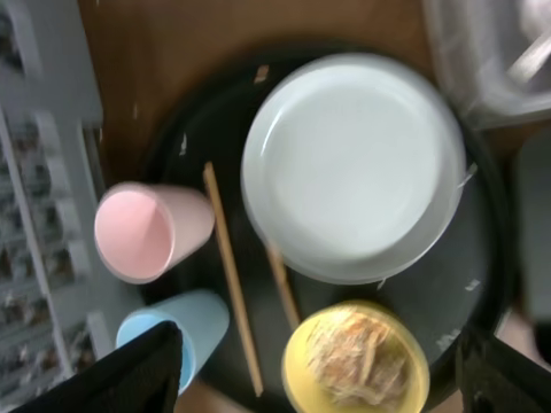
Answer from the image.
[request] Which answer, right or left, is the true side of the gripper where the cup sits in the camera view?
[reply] left
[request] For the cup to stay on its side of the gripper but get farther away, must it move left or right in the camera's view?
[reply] left
